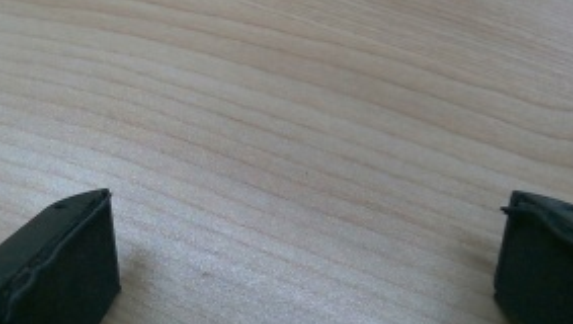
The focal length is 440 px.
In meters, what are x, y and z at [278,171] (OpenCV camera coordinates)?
(-0.002, 0.002, 0.115)

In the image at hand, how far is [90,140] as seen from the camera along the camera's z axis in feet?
0.386

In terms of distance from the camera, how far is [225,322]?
96 mm

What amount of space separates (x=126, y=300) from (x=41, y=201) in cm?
3.6

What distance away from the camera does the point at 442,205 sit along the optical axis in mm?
112

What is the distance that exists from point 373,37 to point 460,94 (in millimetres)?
31

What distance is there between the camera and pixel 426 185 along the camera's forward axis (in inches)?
4.51

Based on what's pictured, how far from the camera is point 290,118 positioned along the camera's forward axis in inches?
4.85

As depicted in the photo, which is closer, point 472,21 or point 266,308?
point 266,308

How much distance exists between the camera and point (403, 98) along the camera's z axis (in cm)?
12.8

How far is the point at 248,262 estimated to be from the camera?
103 mm

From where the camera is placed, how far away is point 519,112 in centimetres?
12.6

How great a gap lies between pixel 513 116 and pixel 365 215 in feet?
0.174

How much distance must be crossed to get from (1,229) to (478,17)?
0.151 m

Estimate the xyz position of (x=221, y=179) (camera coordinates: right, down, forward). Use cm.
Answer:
(-1.7, 0.5, 11.4)

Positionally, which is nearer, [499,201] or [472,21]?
[499,201]

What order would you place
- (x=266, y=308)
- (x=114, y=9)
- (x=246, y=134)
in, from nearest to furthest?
1. (x=266, y=308)
2. (x=246, y=134)
3. (x=114, y=9)

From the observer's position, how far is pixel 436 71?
0.133 meters

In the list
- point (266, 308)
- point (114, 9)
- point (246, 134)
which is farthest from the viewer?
point (114, 9)

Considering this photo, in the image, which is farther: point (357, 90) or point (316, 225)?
point (357, 90)

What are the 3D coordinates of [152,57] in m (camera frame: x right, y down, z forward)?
(-0.040, -0.031, 0.132)

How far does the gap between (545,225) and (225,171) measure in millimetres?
72
